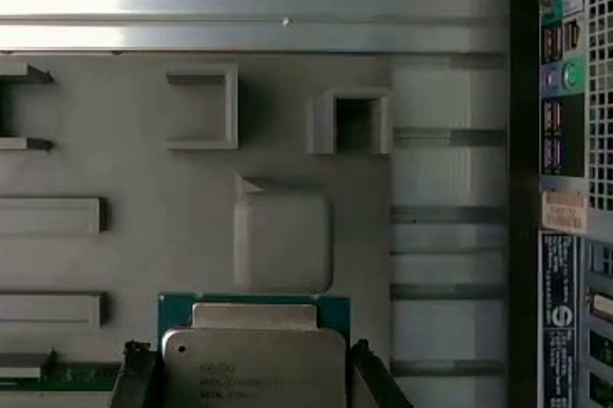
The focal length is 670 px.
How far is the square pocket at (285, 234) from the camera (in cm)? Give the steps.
Real size ≈ 2.8 cm
Edges: (233, 234), (330, 234)
Size in the image = 330 − 233 = 97 px
Distance from the camera = focal length × real size ÷ size in the image = 670 × 2.8 ÷ 97 = 19.3 cm
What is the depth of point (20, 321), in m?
0.320
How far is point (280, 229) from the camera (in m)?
0.192
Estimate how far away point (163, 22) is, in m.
0.338
